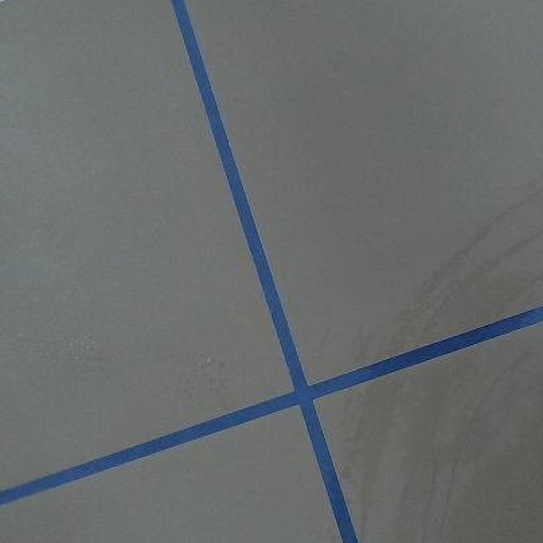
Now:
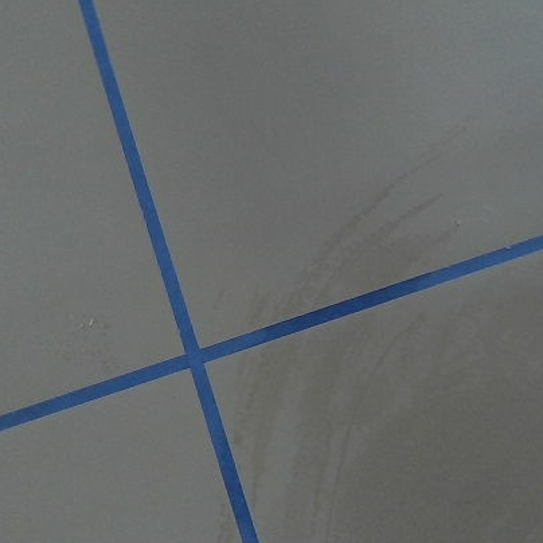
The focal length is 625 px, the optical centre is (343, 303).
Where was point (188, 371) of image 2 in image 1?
[298, 407]
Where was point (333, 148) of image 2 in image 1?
[433, 189]
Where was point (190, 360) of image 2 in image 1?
[299, 397]
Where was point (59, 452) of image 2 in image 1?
[181, 482]
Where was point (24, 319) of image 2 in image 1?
[149, 358]
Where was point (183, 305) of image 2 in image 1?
[292, 344]
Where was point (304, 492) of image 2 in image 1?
[411, 527]
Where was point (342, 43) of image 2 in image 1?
[439, 86]
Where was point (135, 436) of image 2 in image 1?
[249, 468]
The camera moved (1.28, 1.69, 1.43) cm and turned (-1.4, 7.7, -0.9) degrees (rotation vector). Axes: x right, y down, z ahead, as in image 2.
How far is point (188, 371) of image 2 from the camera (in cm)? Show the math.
Match in image 1: (298, 407)
Lens distortion: small
Without the rotation = (298, 407) rotated by (1.4, -7.7, 0.9) degrees = (211, 392)
Disparity in x = 211 − 188 = 23 px
Pixels from centre = 211 − 343 = -132 px
Depth = (focal length × move right − pixels from centre × move ahead) / disparity = (625 × 1.28 − (-132) × 1.43) / 23 = (800 − (-188.76)) / 23 = 988.76 / 23 = 43.0 cm
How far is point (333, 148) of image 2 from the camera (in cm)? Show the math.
Match in image 1: (433, 189)
Lens distortion: small
Without the rotation = (433, 189) rotated by (1.4, -7.7, 0.9) degrees = (350, 175)
Disparity in y = 175 − 148 = 27 px
Pixels from centre = 175 − 303 = -128 px
Depth = (focal length × move down − pixels from centre × move ahead) / disparity = (625 × 1.69 − (-128) × 1.43) / 27 = (1056.25 − (-183.04)) / 27 = 1239.29 / 27 = 45.9 cm
